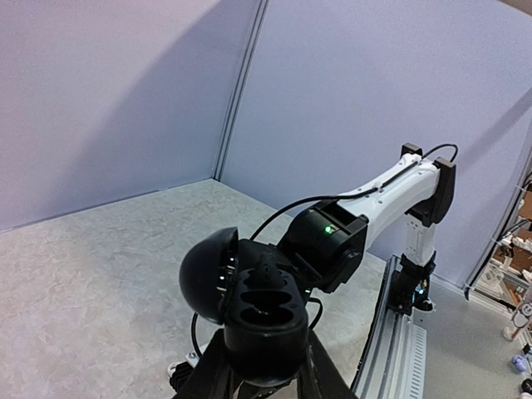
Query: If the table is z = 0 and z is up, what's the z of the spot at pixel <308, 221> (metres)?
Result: 0.252 m
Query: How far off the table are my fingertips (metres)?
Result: 0.291 m
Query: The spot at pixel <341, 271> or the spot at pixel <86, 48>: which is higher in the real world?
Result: the spot at pixel <86, 48>
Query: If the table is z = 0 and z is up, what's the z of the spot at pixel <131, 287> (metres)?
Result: 0.000 m
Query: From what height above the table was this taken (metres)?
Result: 0.371 m
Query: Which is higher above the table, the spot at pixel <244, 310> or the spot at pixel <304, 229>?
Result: the spot at pixel <244, 310>
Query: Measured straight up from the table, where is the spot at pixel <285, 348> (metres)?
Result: 0.314 m
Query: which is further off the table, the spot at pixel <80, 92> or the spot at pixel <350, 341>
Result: the spot at pixel <80, 92>
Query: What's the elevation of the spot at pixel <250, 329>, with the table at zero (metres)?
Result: 0.316 m
